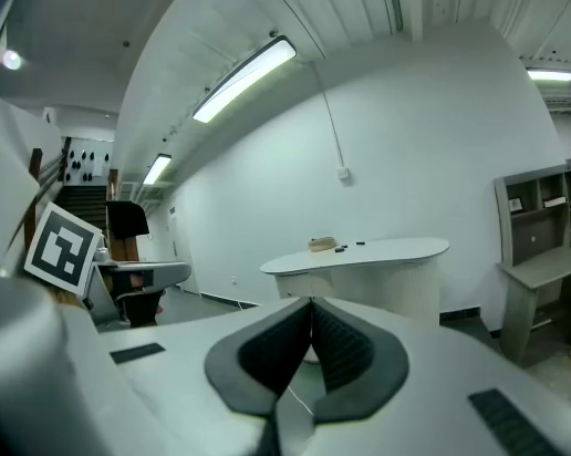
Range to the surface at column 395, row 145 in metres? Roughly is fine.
1.02

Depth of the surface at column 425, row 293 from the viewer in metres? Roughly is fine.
0.67

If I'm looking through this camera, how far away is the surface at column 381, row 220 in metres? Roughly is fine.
1.17

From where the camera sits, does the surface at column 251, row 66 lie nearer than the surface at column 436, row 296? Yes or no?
No

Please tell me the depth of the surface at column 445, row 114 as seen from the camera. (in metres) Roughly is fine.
0.74

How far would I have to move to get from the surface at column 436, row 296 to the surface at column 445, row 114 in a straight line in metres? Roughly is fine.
1.30

